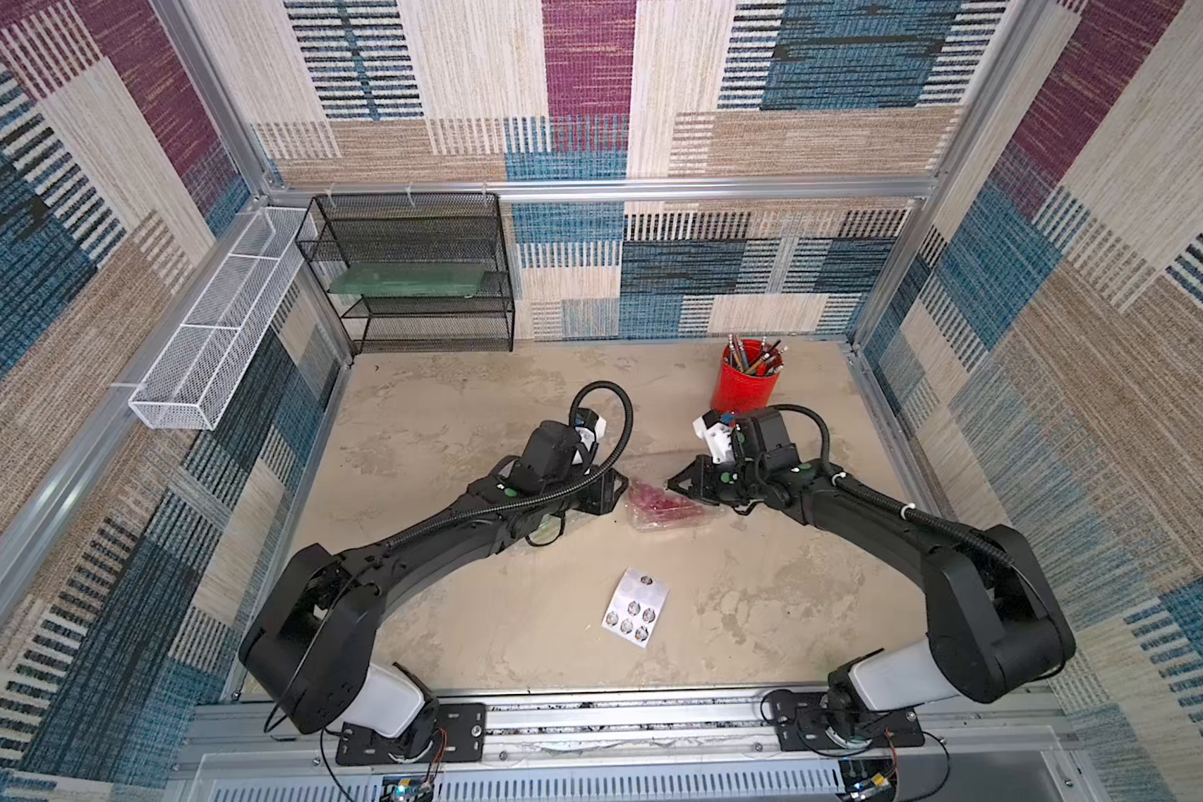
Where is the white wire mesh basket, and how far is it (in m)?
(185, 393), 0.704 m
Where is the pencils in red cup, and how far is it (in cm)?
(769, 361), 98.5 cm
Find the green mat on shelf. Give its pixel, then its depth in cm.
(365, 279), 99.3 cm
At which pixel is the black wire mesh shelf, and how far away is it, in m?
(422, 274), 1.008 m
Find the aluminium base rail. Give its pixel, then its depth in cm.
(614, 745), 74.1 cm
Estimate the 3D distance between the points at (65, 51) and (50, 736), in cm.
74.2
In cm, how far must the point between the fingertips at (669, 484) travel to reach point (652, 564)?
14.1
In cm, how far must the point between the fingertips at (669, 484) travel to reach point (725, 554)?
16.2
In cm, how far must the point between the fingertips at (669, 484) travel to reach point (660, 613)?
20.0
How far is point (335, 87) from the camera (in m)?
0.828
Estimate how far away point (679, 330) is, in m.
1.265
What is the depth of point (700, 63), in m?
0.813
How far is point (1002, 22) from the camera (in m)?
0.784
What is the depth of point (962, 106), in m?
0.874
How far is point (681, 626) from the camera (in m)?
0.837
